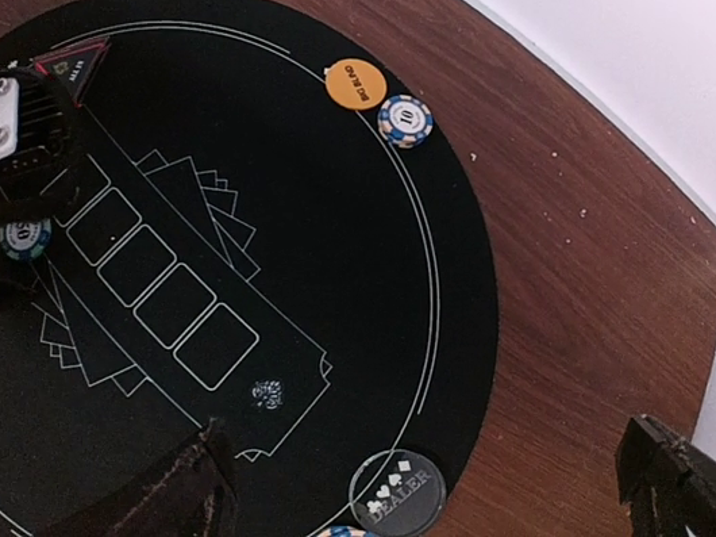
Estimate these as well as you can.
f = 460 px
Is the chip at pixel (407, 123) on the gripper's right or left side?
left
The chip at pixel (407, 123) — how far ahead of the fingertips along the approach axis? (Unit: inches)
10.5 in
